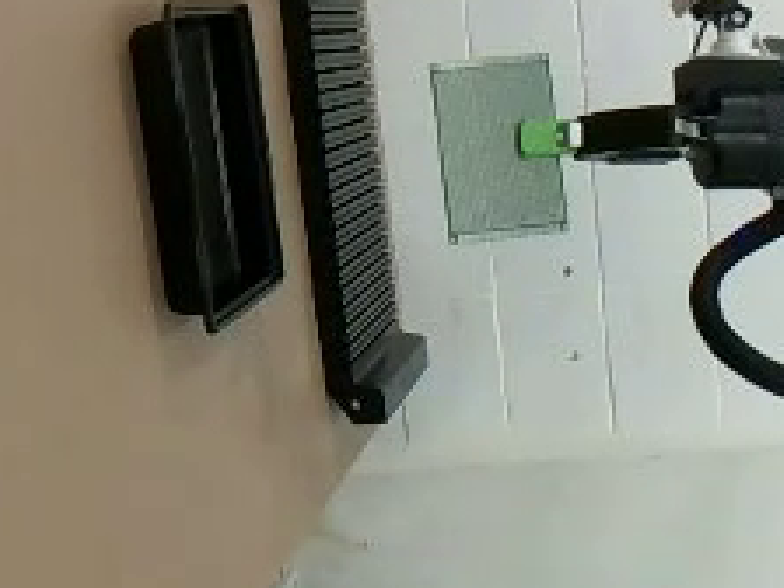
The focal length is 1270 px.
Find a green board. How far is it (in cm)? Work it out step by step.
Position in the image: (495, 148)
Opposite edges: (489, 61), (509, 235)
Span in the image = √((509 − 489)² + (235 − 61)²) = 175 px
True span ≈ 11.3 cm
Depth = focal length × true span ÷ span in the image = 1270 × 11.3 ÷ 175 = 82.0 cm
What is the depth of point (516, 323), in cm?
221.5
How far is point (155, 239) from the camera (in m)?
0.705
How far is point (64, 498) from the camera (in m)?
0.584
